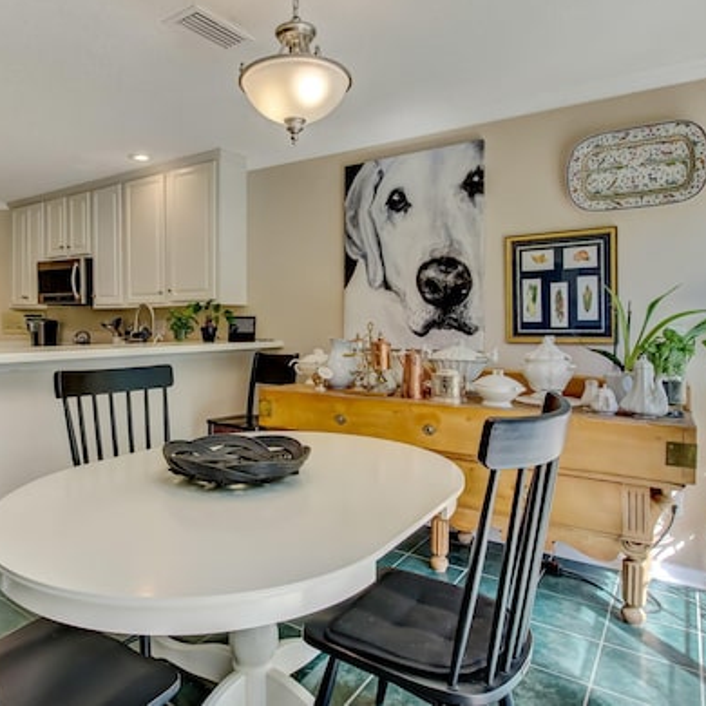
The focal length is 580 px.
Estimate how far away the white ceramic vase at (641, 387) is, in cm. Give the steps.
Opposite edges: (643, 356), (642, 416)
Actual span ≈ 22.9 cm
Span in pixels = √((643 − 642)² + (416 − 356)²) = 60 px
Depth = focal length × actual span ÷ span in pixels = 580 × 22.9 ÷ 60 = 221.4 cm
